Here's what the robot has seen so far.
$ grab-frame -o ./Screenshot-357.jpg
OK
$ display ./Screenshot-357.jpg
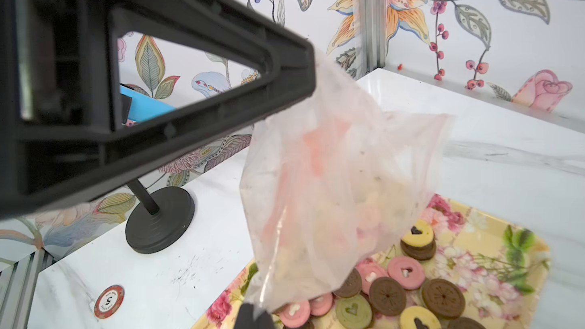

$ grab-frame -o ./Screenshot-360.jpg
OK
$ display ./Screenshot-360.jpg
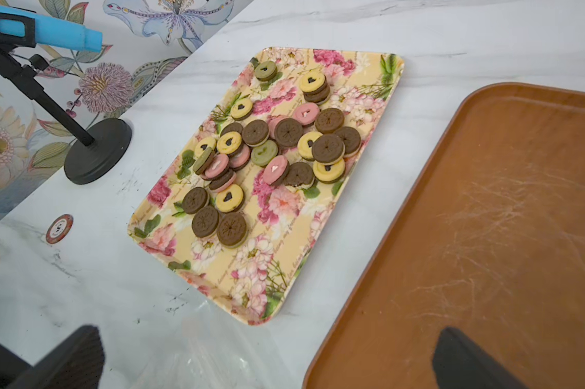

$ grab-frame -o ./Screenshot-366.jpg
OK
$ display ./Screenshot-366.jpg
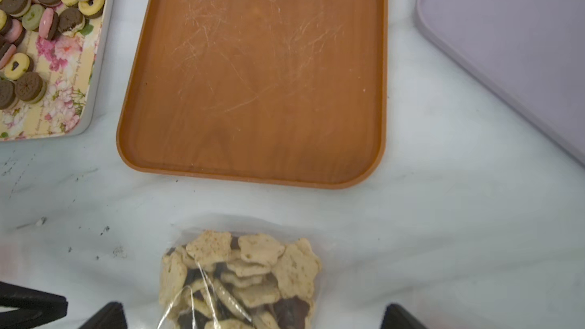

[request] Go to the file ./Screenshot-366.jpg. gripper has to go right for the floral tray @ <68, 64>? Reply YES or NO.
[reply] NO
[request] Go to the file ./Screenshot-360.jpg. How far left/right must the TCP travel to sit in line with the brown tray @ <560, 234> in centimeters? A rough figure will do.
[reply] Approximately 19 centimetres to the right.
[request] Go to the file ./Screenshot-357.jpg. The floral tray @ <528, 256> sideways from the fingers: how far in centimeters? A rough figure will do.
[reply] That's 24 centimetres to the right.
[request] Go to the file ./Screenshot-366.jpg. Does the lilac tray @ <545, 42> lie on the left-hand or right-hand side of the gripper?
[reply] The answer is right.
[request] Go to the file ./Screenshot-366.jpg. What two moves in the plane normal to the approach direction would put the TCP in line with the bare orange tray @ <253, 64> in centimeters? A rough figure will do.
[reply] Roughly 0 centimetres to the left and 6 centimetres up.
